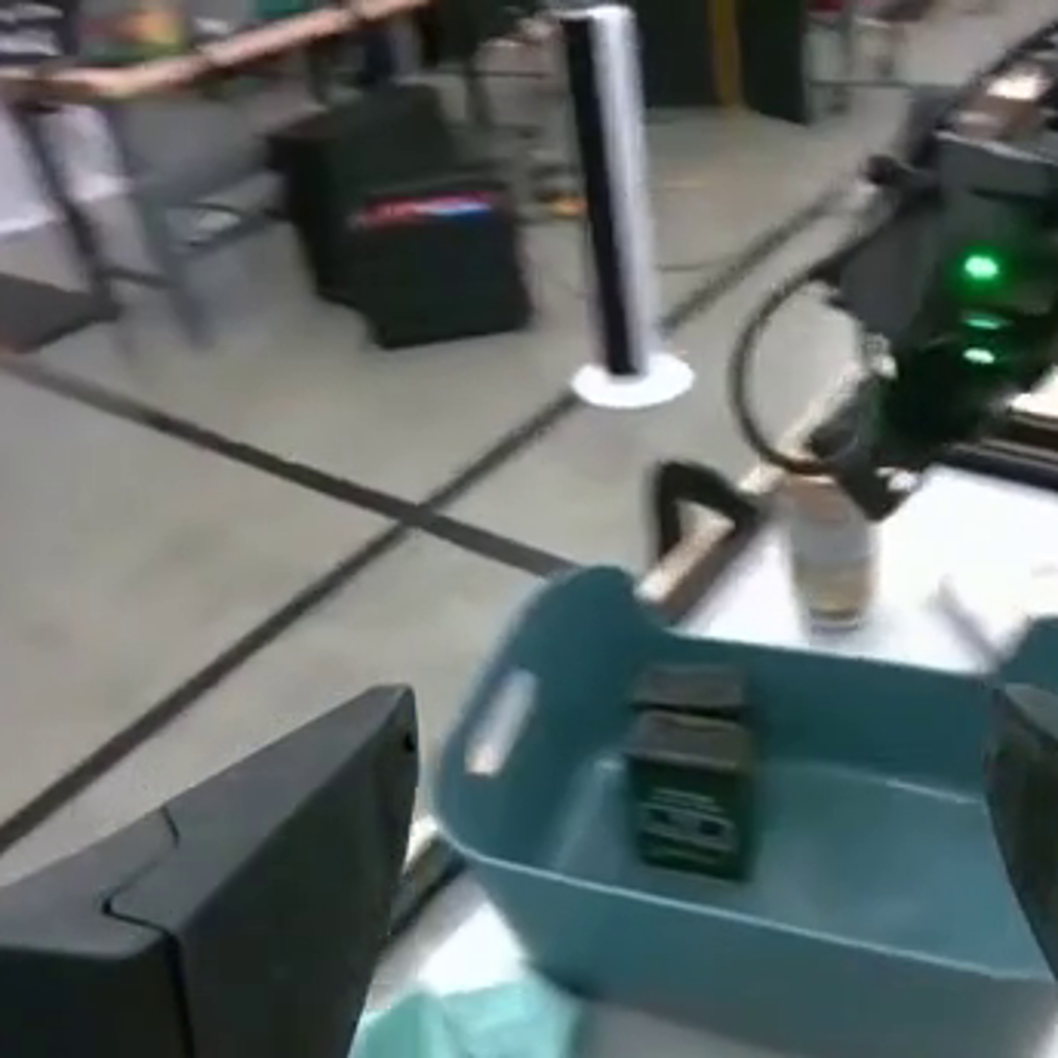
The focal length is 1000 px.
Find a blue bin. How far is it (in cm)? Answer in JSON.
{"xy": [853, 964], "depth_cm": 34.0}
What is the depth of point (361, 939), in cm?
8.9
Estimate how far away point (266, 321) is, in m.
3.38
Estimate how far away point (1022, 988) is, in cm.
32.2
